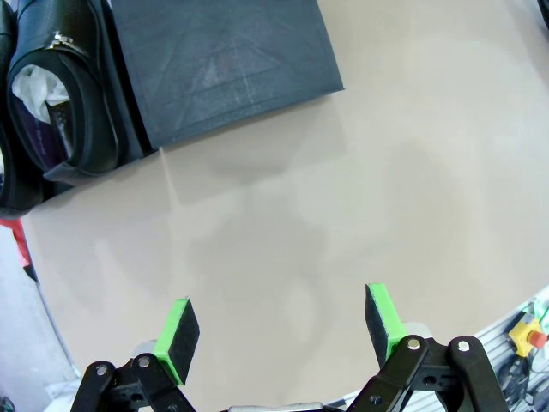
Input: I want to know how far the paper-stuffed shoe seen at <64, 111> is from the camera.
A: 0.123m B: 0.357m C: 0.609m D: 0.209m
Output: D
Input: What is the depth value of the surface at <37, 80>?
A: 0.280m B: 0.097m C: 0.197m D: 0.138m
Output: C
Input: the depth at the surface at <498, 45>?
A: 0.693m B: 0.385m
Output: B
